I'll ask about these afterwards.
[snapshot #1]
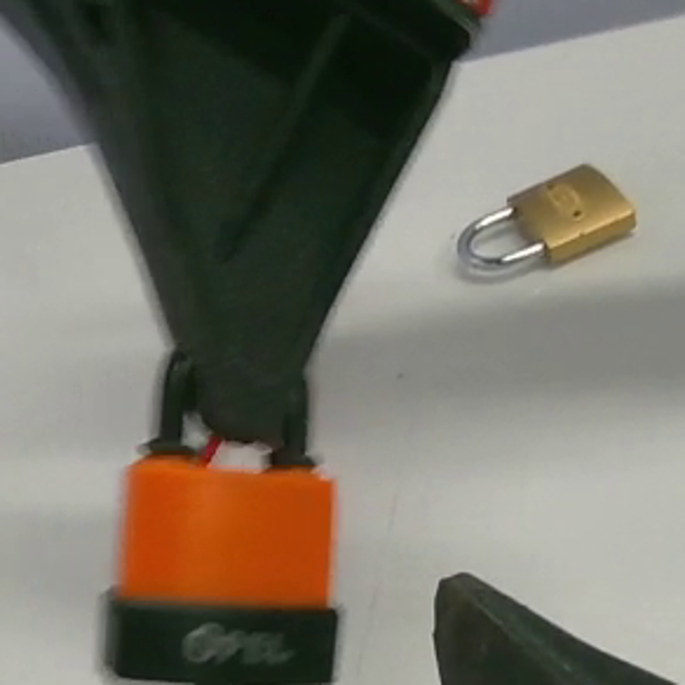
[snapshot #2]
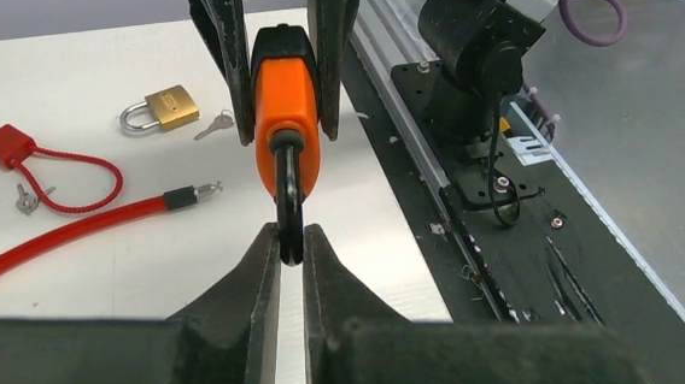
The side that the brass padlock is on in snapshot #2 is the left.
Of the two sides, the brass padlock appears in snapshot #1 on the right.
